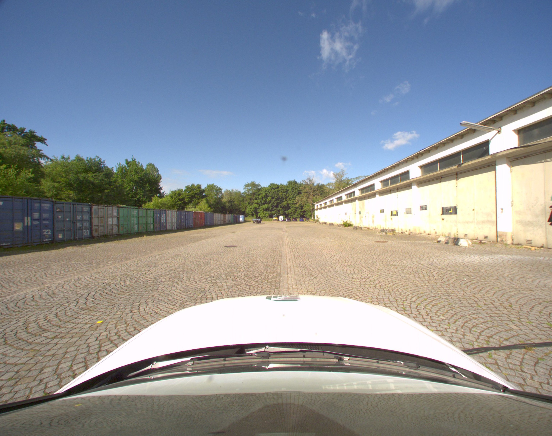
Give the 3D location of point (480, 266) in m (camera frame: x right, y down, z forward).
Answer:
(5.26, 1.30, 5.42)

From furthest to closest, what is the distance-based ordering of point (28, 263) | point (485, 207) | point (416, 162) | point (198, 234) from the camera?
point (198, 234) → point (416, 162) → point (485, 207) → point (28, 263)

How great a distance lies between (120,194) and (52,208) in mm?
32270

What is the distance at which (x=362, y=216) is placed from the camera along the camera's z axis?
25636mm

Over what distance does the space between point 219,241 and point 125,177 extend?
46.4 meters

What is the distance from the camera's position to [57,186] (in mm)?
37986

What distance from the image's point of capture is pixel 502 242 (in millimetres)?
9105

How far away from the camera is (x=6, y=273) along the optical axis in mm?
5944

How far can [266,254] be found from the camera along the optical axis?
8552 millimetres

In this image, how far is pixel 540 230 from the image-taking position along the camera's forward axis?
25.7 feet

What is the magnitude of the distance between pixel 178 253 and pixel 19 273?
174 inches

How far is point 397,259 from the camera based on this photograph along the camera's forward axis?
674 centimetres

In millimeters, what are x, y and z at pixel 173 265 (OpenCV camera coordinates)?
(-3411, 1535, 6618)

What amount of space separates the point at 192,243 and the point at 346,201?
25.1m

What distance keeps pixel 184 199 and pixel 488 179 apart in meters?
79.1

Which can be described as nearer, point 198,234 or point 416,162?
point 416,162

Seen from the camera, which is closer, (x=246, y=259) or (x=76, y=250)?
(x=246, y=259)

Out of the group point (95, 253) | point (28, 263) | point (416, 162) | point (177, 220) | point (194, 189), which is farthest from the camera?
point (194, 189)

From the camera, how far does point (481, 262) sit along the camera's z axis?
581 cm

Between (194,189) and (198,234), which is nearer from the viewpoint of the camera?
(198,234)

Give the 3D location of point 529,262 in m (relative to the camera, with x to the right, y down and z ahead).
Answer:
(6.86, 1.24, 5.68)

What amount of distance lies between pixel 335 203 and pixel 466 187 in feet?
89.2

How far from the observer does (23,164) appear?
92.7ft
